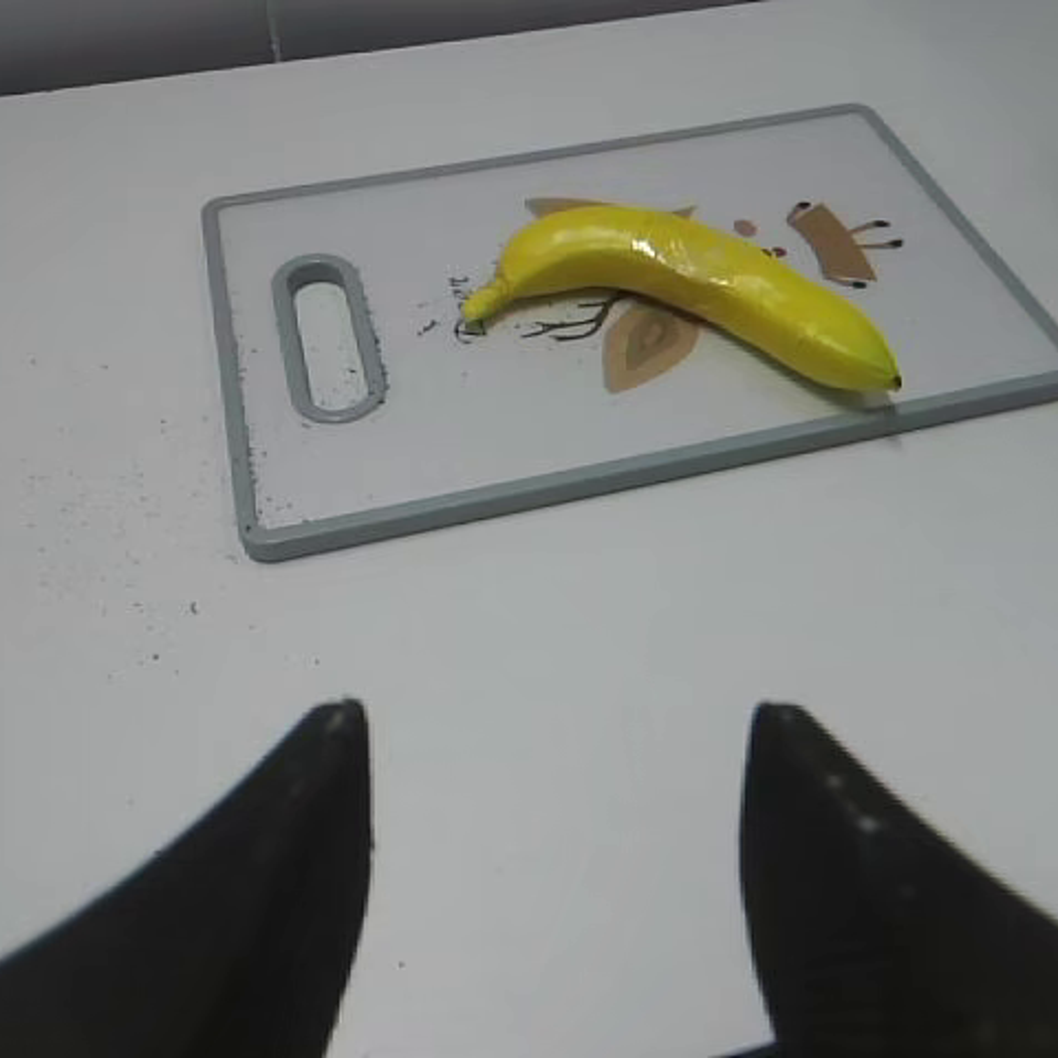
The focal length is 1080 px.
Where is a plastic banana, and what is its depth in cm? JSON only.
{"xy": [679, 263], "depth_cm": 46.8}
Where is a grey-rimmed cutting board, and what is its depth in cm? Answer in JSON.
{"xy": [494, 424], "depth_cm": 45.4}
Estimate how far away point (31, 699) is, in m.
0.384
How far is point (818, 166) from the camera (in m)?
0.562
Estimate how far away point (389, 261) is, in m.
0.525
